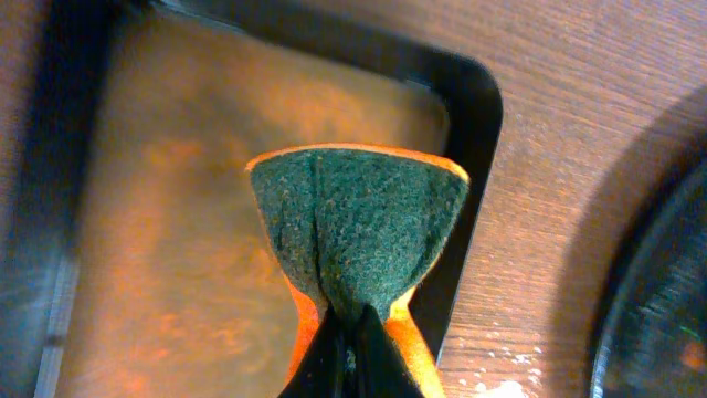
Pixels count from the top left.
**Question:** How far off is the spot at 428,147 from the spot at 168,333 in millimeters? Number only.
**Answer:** 170

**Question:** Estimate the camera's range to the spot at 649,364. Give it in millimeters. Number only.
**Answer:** 237

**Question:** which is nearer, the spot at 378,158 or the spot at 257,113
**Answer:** spot at 378,158

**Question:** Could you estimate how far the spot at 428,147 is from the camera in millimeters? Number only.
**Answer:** 200

